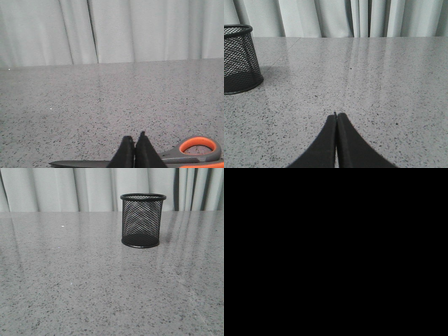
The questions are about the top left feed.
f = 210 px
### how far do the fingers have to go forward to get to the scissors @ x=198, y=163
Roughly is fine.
7 centimeters or so.

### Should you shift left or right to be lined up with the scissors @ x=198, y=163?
Looks like right.

